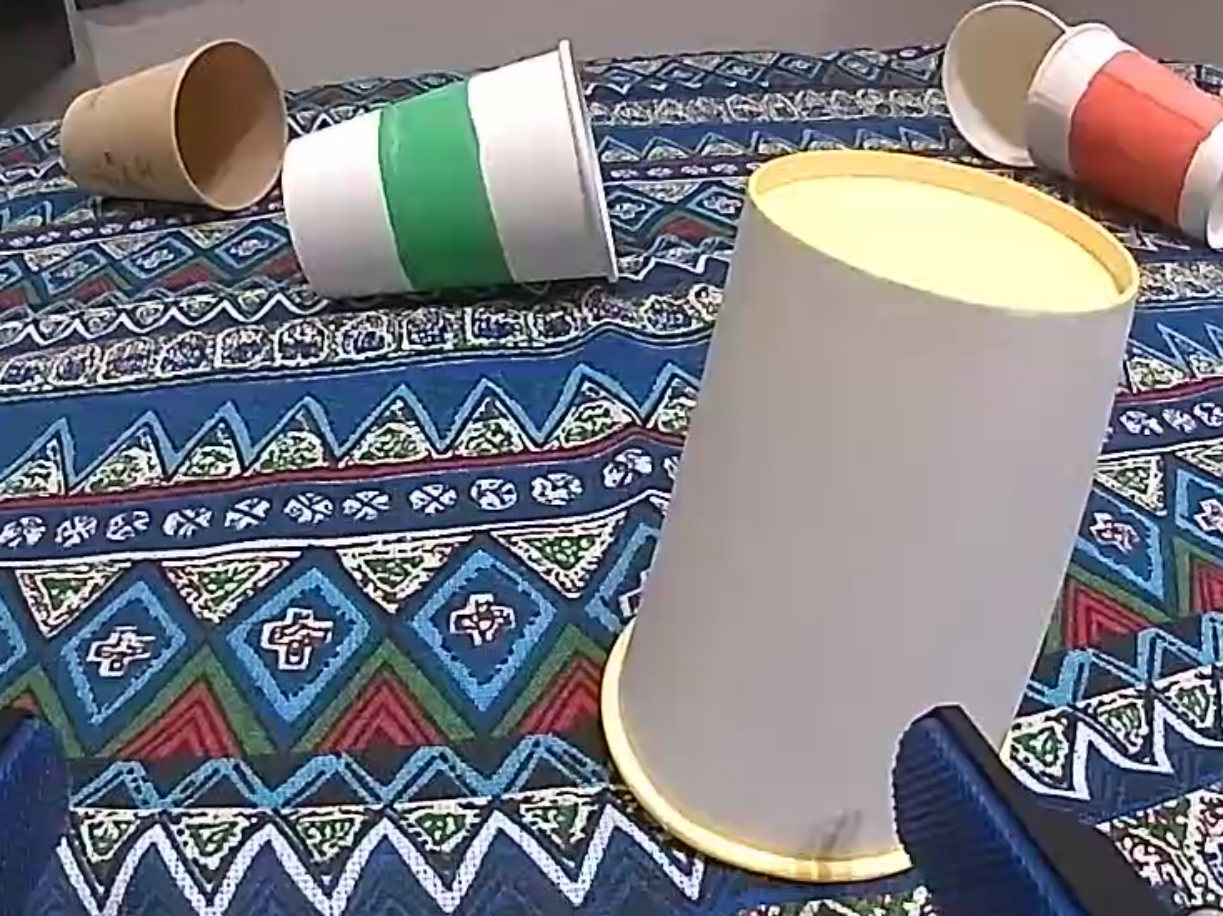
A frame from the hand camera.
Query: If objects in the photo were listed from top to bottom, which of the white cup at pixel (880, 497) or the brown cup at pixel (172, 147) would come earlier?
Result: the brown cup
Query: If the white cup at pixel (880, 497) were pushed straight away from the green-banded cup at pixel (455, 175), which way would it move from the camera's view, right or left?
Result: right
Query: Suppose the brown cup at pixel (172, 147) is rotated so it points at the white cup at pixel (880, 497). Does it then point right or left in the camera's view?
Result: right
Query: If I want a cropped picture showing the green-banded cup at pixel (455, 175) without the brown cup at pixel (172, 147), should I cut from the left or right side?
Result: left
